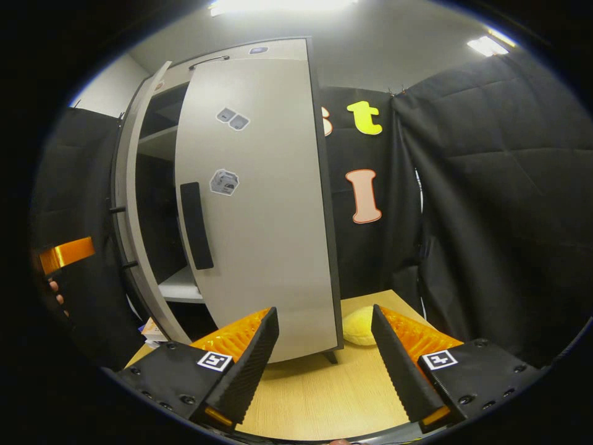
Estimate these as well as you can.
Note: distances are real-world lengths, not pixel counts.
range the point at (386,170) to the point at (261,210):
35.7 in
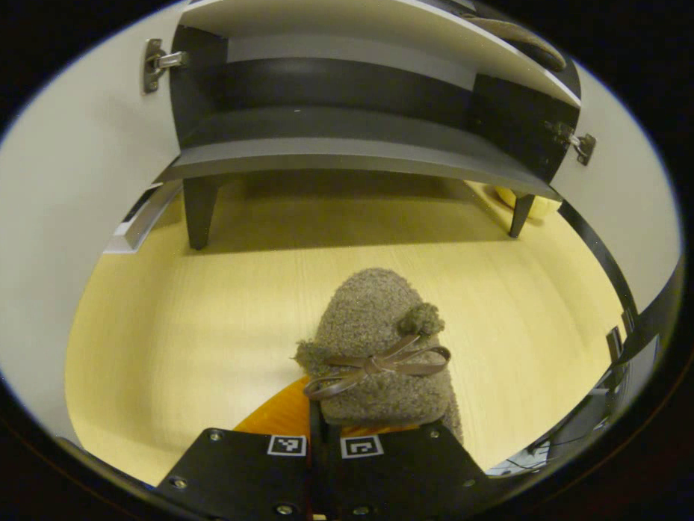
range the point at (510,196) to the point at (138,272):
24.5 in
